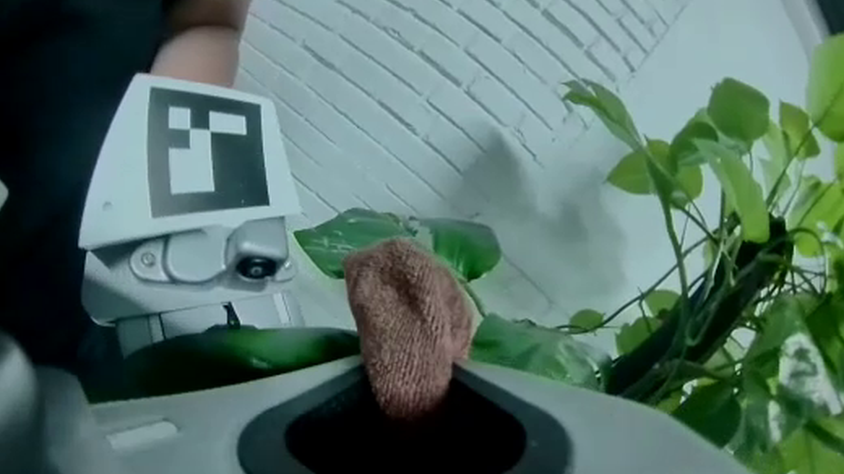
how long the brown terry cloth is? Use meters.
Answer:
0.068 meters
